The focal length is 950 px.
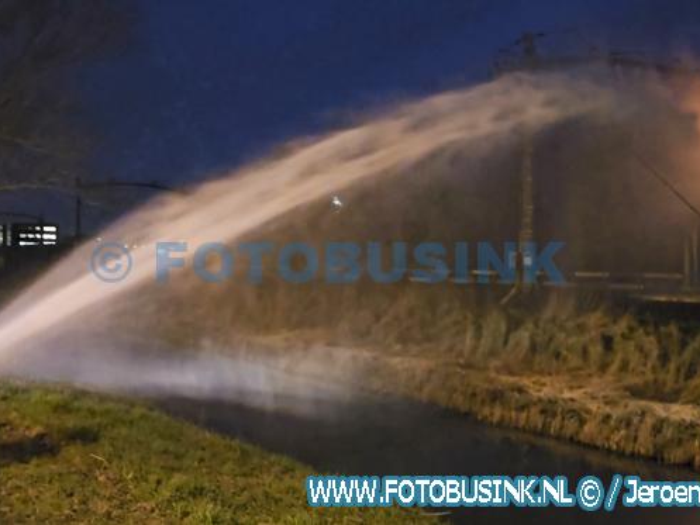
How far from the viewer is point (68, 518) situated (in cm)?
610

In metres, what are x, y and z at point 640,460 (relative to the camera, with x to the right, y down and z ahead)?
(3.40, 2.33, 11.15)

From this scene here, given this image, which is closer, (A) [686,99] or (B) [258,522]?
(B) [258,522]

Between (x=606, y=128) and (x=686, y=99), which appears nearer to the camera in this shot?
(x=686, y=99)

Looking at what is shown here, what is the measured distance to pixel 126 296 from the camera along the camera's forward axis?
87.0 feet

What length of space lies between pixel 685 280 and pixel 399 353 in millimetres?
15333

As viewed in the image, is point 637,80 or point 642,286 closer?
point 637,80

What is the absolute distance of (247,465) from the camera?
324 inches

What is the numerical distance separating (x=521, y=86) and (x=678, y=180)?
1051 cm

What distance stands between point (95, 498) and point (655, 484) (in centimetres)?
621

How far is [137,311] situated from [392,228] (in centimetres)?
829

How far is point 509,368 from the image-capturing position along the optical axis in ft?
49.6

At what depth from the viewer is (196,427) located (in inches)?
420

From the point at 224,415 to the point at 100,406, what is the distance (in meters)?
2.35

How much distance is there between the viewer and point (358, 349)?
59.6ft

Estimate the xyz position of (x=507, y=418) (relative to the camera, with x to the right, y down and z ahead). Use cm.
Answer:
(217, 215, 1307)

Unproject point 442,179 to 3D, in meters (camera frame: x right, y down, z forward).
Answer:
(2.96, -2.65, 30.21)

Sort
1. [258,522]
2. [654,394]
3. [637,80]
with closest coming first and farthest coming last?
[258,522] → [654,394] → [637,80]

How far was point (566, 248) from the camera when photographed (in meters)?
36.2

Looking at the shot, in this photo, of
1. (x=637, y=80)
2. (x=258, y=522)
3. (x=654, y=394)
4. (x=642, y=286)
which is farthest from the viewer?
(x=642, y=286)

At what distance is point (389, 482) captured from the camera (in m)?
9.21

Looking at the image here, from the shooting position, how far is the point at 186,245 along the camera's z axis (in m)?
19.0

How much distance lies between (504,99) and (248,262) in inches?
497
